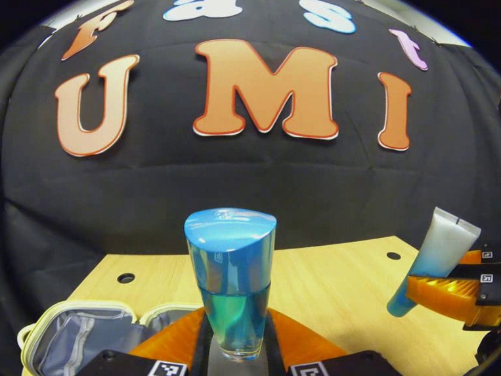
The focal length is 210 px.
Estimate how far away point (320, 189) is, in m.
0.60
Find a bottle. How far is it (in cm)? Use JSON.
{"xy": [232, 282], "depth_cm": 8.6}
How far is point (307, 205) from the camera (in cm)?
61.9
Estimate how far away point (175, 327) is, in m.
0.11
